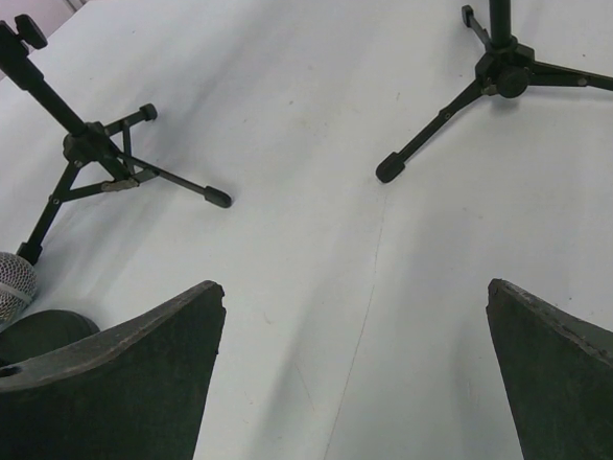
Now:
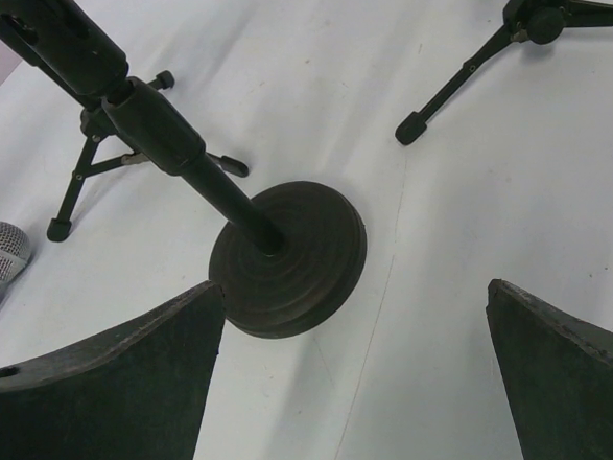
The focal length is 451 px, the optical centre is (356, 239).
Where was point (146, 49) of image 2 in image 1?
[129, 83]
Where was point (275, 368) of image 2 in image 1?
[254, 394]
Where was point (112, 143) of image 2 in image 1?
[93, 169]
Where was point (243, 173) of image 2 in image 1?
[226, 203]
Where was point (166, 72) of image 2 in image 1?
[150, 105]
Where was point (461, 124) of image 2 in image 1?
[435, 166]
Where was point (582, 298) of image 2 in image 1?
hidden
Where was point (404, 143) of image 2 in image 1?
[384, 181]
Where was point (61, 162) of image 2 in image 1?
[35, 186]
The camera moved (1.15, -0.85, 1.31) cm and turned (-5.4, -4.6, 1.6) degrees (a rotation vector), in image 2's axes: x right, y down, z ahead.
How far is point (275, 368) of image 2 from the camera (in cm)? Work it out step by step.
In image 1: (254, 394)
Lens distortion: small
Corrected for the turn = (254, 394) rotated by (5.4, 4.6, -1.6) degrees = (297, 348)
Shift in x = 297 - 275 = 22 px
Pixels from centre = 297 - 356 = -59 px
Depth = (focal length * move right - pixels from centre * move ahead) / shift = (451 * 1.15 - (-59) * 1.31) / 22 = (518.65 - (-77.29)) / 22 = 595.94 / 22 = 27.1 cm
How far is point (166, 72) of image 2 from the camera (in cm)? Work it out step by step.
In image 1: (150, 105)
Lens distortion: small
Corrected for the turn = (150, 105) rotated by (5.4, 4.6, -1.6) degrees = (182, 68)
Shift in x = 182 - 166 = 16 px
Pixels from centre = 182 - 356 = -174 px
Depth = (focal length * move right - pixels from centre * move ahead) / shift = (451 * 1.15 - (-174) * 1.31) / 16 = (518.65 - (-227.94)) / 16 = 746.59 / 16 = 46.7 cm
